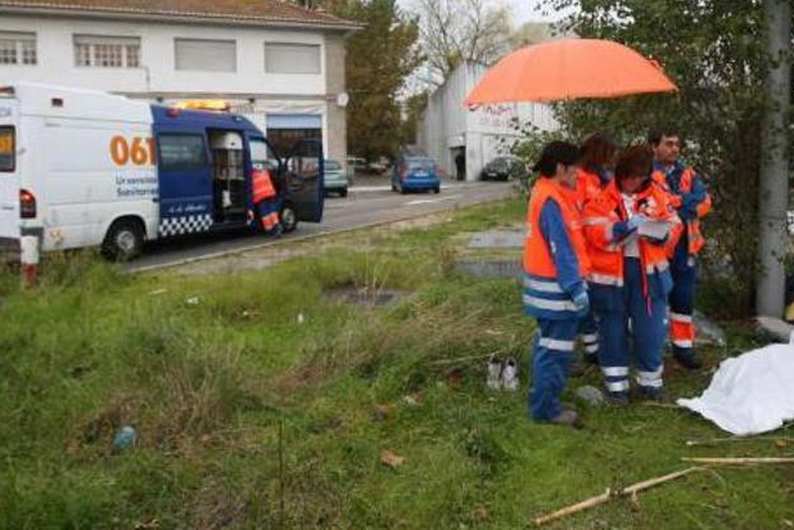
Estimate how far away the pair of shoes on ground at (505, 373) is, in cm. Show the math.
Edges: (502, 357), (502, 390)
Physical size ≈ 21.6 cm
Apparent size = 390 − 357 = 33 px
Focal length ≈ 770 px
Distance from the camera = focal length × physical size ÷ apparent size = 770 × 21.6 ÷ 33 = 504.0 cm
